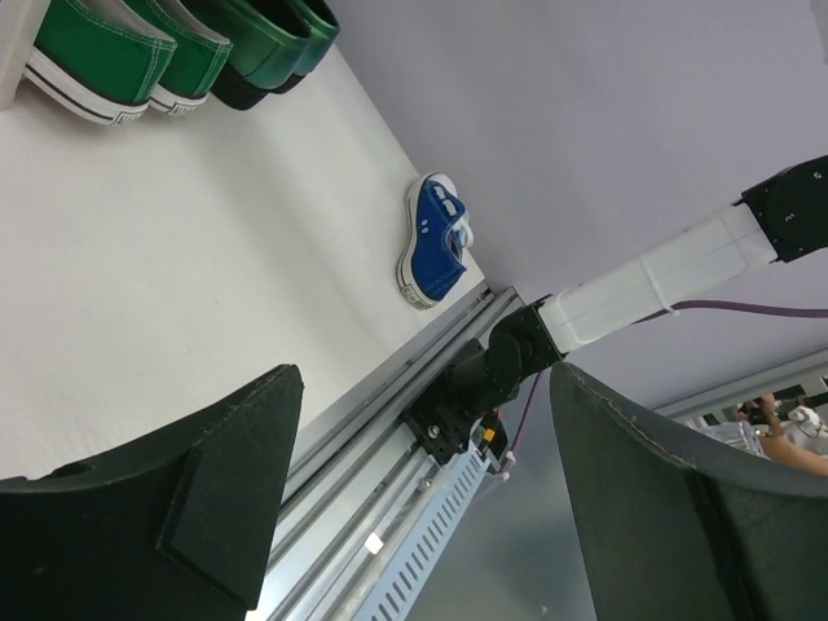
Q1. Compute the distance along the gripper's forward axis from the finger tips to the blue sneaker located at column 430, row 268.
A1. Approx. 337 millimetres

Q2. How far must I translate sideways so my jaws align with the blue sneaker located at column 430, row 268?
A2. 7 millimetres to the right

